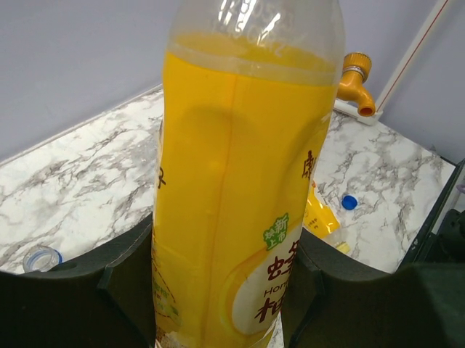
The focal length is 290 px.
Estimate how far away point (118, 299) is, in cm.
6.9
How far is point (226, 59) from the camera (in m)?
0.060
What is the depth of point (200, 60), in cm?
6.2
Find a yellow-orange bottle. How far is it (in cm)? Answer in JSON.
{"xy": [252, 72], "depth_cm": 6.0}
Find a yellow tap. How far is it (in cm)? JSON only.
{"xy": [357, 63], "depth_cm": 35.7}
